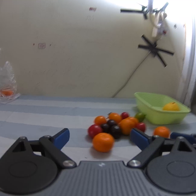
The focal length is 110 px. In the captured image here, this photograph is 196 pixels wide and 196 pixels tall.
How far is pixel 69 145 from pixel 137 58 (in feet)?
1.510

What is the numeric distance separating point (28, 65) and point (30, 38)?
0.121 m

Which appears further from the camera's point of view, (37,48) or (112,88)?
(112,88)

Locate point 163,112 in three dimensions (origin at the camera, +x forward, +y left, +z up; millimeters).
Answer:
(264, -177, -38)

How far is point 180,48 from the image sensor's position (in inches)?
19.26

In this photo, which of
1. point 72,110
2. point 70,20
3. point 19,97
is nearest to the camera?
point 72,110

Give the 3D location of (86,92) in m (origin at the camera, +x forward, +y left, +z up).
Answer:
(0.506, 0.053, 0.024)

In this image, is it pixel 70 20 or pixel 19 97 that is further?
pixel 19 97

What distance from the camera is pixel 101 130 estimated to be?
23.2cm

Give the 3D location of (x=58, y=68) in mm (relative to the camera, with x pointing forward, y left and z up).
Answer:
(447, 167, 125)

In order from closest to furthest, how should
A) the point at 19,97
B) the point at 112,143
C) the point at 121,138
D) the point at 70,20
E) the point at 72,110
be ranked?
the point at 112,143
the point at 121,138
the point at 72,110
the point at 70,20
the point at 19,97

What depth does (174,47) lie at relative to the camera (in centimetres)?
48.2

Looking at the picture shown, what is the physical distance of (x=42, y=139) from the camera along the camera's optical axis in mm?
89

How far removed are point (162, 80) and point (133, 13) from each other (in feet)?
1.263

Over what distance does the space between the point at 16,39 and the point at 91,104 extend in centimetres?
46.2

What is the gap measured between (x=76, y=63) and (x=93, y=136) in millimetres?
331

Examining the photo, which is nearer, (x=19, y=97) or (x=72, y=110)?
(x=72, y=110)

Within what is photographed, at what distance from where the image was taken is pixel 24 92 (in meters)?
0.450

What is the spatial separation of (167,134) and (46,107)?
1.192ft

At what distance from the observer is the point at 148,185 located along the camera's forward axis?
0.035 meters

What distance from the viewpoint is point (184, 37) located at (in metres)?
0.464

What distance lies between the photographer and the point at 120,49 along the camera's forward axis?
18.01 inches

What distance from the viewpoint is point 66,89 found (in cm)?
48.5
